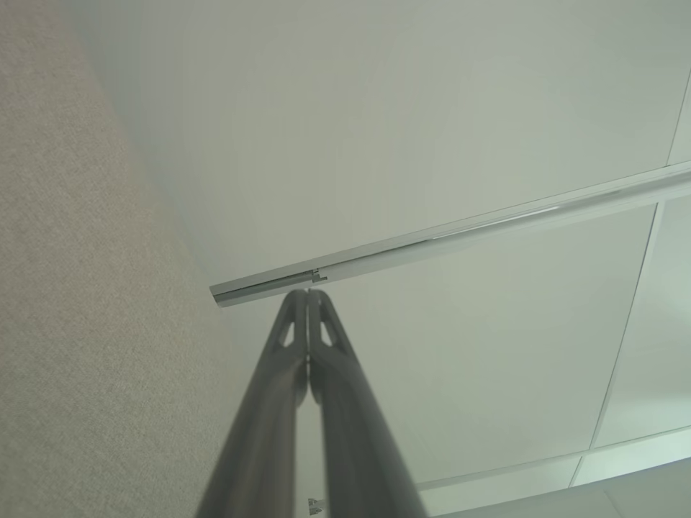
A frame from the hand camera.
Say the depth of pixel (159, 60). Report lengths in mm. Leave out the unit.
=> 545
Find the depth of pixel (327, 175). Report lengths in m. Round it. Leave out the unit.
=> 0.69
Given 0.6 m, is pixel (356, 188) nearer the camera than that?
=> no
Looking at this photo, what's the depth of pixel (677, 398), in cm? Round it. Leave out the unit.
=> 124
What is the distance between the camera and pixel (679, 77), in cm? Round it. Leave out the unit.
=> 70
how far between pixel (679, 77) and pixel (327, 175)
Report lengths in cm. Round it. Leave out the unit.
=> 70
